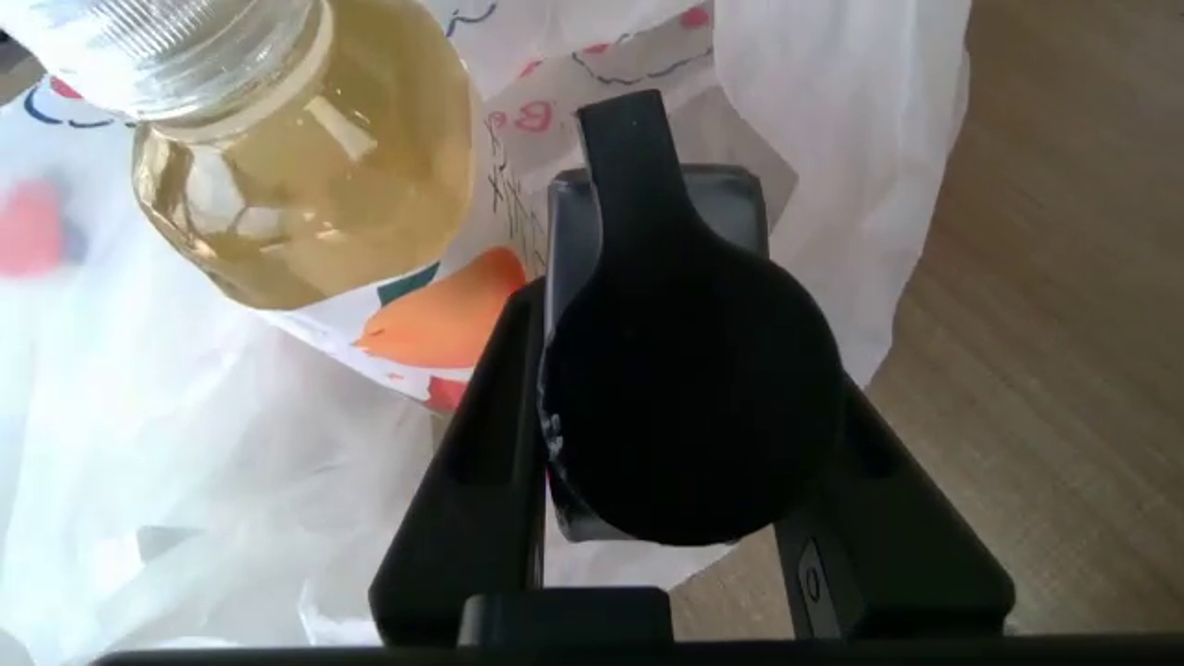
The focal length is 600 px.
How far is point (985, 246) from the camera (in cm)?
21.2
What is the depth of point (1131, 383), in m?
0.185
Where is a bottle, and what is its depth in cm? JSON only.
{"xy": [322, 178], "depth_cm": 9.3}
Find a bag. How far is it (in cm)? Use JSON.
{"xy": [211, 461], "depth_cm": 18.3}
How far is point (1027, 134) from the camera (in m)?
0.226
